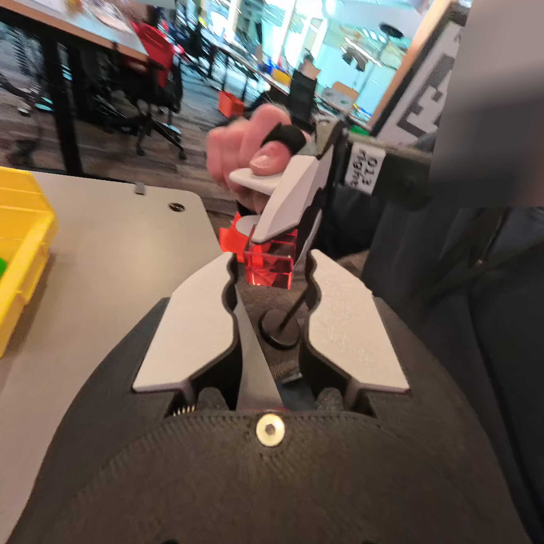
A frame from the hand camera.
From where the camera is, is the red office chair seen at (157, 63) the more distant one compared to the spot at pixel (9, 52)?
no

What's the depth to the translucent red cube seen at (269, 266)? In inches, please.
4.6 inches

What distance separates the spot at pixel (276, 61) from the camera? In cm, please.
467.1 centimetres

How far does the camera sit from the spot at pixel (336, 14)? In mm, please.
4632 millimetres

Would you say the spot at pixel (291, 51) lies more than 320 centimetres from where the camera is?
yes

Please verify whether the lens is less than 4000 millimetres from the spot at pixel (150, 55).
yes

